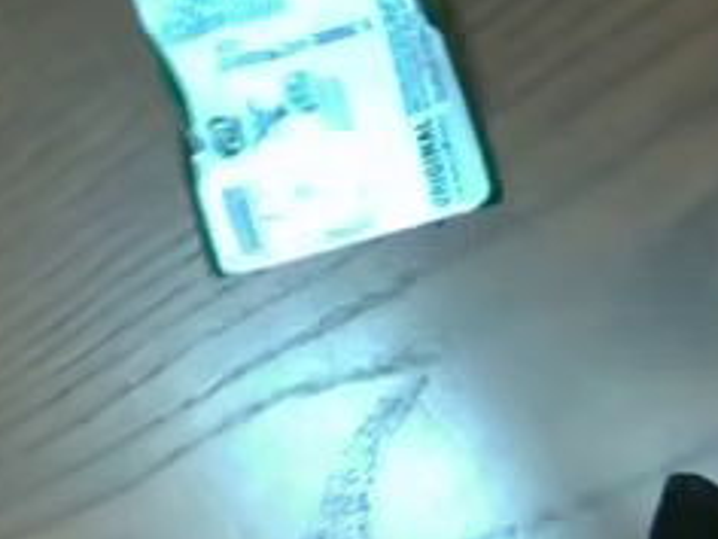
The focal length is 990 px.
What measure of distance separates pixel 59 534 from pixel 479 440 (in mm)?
101

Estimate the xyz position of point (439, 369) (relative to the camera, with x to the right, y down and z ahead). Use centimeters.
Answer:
(1.7, 2.2, 22.4)

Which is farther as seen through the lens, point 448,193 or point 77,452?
point 77,452

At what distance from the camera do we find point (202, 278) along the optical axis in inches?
8.37

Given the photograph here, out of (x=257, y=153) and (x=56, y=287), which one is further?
(x=56, y=287)

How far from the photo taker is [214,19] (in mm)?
164

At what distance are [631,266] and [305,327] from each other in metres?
0.070

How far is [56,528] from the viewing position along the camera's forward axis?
232 mm

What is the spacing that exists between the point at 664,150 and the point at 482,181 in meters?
0.049

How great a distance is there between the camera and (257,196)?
17.6 centimetres

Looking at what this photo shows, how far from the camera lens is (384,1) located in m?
0.165

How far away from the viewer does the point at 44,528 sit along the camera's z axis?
0.762 feet

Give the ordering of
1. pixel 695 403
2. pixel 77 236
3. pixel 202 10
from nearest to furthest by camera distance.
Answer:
pixel 202 10
pixel 77 236
pixel 695 403

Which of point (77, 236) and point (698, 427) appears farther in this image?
point (698, 427)

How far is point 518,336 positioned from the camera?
223 millimetres

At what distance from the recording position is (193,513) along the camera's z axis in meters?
0.233

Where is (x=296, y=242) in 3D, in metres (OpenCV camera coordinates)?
(-0.012, -0.005, 0.180)

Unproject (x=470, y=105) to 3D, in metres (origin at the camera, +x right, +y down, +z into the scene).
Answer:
(0.019, -0.030, 0.180)

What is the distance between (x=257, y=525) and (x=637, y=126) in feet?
0.402

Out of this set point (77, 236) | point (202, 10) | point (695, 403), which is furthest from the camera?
point (695, 403)

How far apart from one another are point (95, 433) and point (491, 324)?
9.2 centimetres

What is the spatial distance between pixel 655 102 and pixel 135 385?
125mm

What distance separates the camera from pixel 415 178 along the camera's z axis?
177 millimetres
